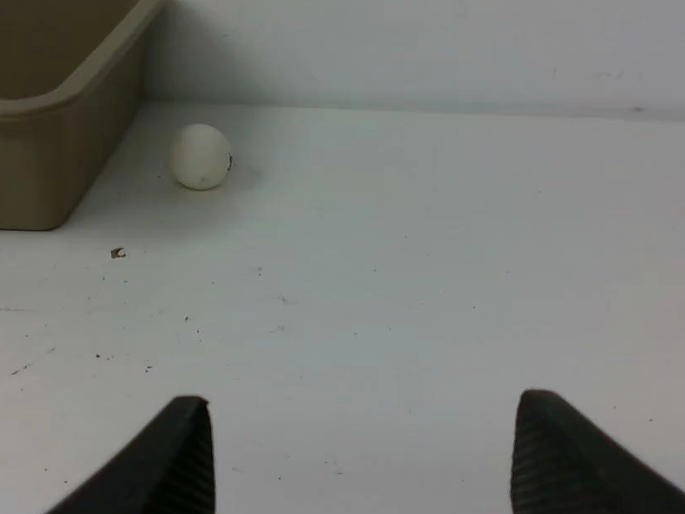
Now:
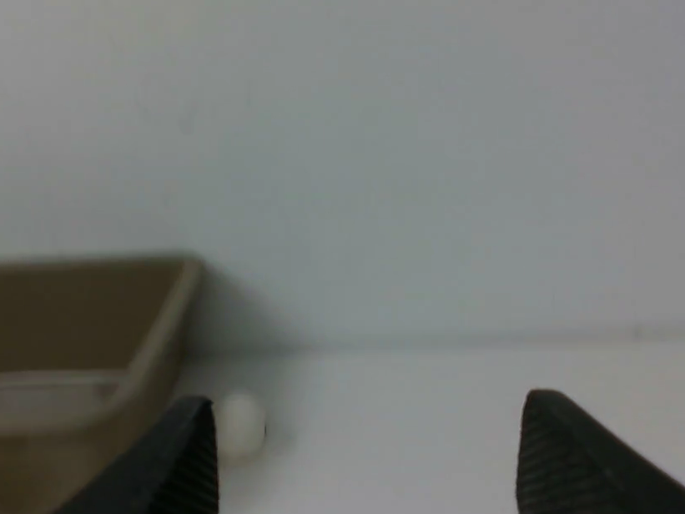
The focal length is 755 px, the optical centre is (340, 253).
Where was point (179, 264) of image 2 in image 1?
out of view
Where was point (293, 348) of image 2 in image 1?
[264, 99]
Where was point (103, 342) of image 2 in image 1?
[52, 67]
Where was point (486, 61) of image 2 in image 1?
out of view
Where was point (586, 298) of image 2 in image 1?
[589, 66]
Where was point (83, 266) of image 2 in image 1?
out of view
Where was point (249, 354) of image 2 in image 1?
[214, 100]
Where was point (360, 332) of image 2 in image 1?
[338, 86]
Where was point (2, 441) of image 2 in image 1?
out of view
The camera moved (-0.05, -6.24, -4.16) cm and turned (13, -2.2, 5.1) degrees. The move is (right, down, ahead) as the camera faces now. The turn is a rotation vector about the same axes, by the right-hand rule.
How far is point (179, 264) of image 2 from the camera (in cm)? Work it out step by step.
Match in image 1: out of view, so can't triangulate
Estimated depth ≈ 60.6 cm
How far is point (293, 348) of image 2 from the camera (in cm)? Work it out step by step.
Match in image 1: (264, 99)
Lens distortion: small
Corrected for the turn = (264, 99) rotated by (-13, 2.2, -5.1) degrees = (289, 278)
Disparity in y = 278 − 348 = -70 px
Pixels from centre = 278 − 253 = 25 px
Depth = (focal length × move down − pixels from centre × move ahead) / disparity = (755 × (-6.24) − 25 × (-4.16)) / (-70) = (-4711.2 − (-104)) / (-70) = -4607.2 / (-70) = 65.8 cm
